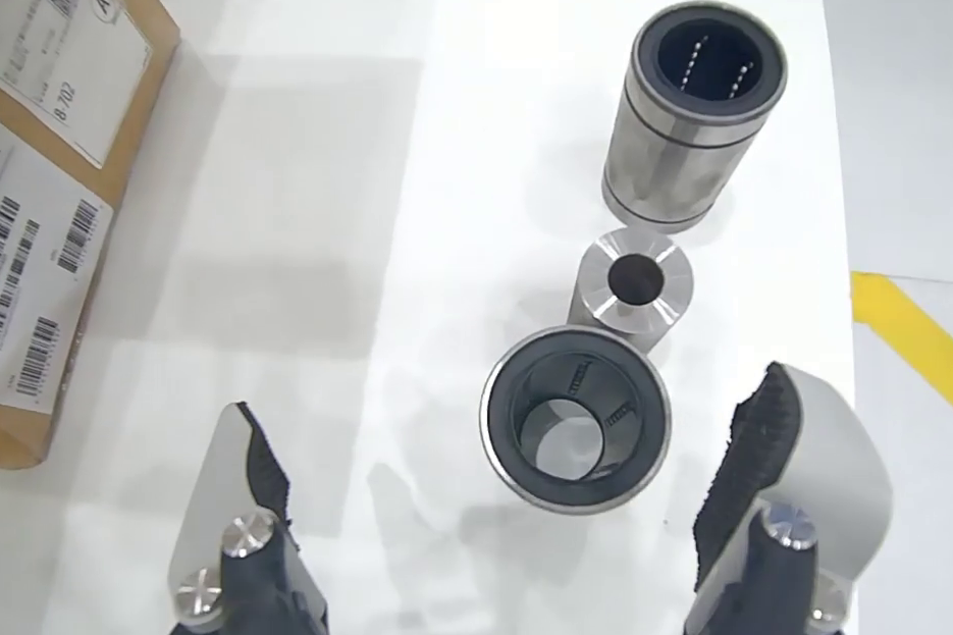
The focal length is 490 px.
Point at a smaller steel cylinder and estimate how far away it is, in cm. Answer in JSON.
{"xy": [635, 283], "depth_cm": 16.2}
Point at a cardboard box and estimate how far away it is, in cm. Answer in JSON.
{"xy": [33, 45], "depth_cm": 17.3}
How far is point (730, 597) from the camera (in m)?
0.07
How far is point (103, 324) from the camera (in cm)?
21.6
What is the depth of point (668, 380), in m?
0.20
